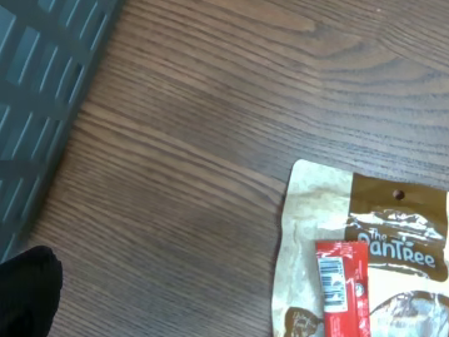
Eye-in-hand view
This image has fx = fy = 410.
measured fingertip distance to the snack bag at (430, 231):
8.5 inches.
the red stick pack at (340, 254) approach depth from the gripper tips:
5.0 inches.
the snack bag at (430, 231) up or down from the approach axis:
Down.
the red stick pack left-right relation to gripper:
Right.
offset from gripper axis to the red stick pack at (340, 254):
Right by 1.8 inches and down by 4.6 inches.
